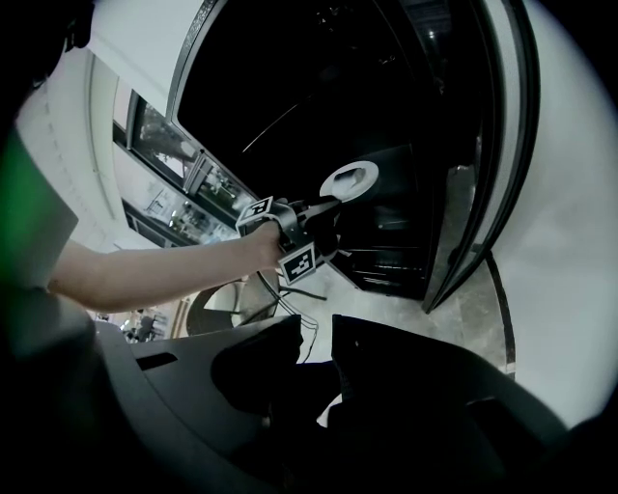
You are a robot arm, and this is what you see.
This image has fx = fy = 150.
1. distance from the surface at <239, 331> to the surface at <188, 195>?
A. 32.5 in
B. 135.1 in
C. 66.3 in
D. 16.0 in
C
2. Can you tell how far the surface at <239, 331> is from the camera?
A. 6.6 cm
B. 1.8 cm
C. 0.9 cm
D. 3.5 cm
A
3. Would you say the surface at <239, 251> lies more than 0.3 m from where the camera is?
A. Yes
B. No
B
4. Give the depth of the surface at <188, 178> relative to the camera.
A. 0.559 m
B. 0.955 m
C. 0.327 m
B
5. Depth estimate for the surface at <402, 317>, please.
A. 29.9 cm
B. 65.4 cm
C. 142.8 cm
B
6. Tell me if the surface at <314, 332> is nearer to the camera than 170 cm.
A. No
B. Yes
B
